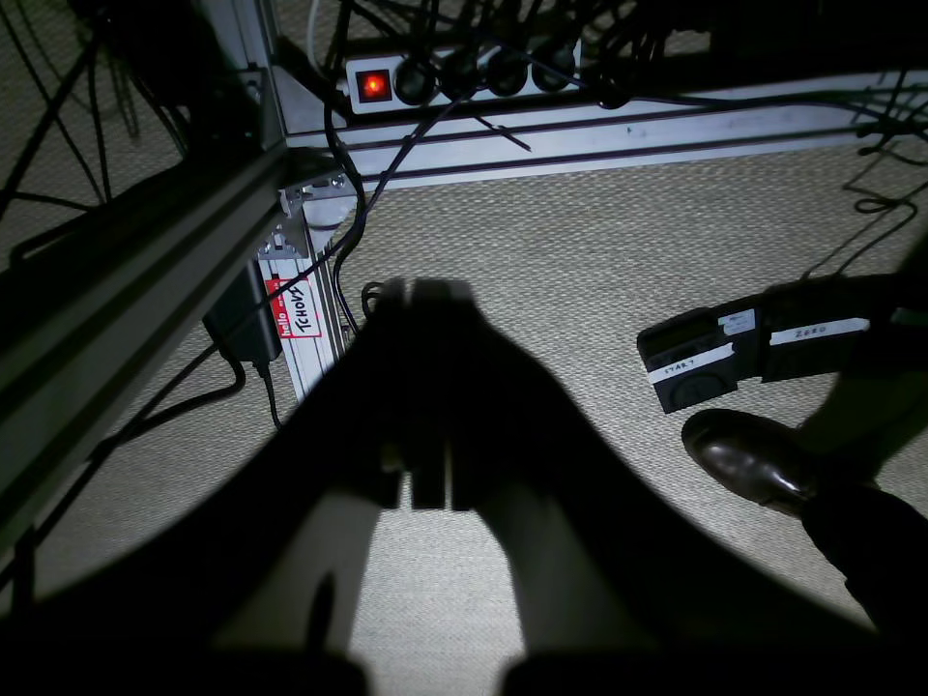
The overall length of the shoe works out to 8 inches.
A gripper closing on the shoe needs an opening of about 4 inches.
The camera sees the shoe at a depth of 28 inches.
